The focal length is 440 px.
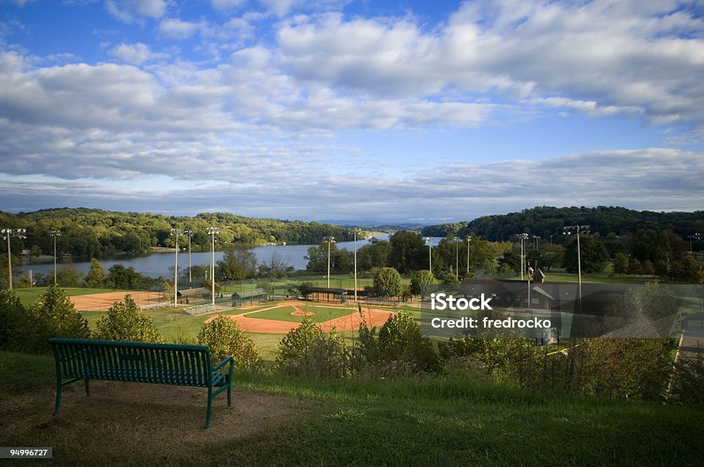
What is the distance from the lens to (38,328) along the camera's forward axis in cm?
905

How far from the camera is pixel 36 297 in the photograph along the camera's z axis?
33094 millimetres

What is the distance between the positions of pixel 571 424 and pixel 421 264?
165 ft

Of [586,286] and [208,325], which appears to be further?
[586,286]

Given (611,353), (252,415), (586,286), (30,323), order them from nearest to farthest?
(252,415) → (611,353) → (30,323) → (586,286)

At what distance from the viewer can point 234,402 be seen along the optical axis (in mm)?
4320

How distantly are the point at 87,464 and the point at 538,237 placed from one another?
38.6m

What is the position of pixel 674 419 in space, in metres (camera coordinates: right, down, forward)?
(2.73, 1.58, 3.72)

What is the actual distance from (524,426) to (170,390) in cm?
361

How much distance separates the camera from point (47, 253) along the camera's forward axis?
203 feet

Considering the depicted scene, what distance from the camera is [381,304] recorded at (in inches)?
1366

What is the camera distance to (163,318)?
29.5 m

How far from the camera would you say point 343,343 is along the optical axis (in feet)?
26.2

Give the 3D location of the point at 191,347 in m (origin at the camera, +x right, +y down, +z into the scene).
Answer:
(-1.37, 0.97, 3.75)

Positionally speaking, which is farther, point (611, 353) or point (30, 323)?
point (30, 323)

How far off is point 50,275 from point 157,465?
57.5 meters

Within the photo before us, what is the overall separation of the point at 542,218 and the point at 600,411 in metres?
44.9

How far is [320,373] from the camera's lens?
664cm

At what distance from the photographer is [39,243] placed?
57.2m

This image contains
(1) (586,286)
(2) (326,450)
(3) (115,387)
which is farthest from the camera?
(1) (586,286)

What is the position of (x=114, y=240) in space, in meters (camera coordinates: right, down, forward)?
(-38.13, 1.16, 70.38)

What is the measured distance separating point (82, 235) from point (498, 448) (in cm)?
7418

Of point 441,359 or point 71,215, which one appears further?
point 71,215
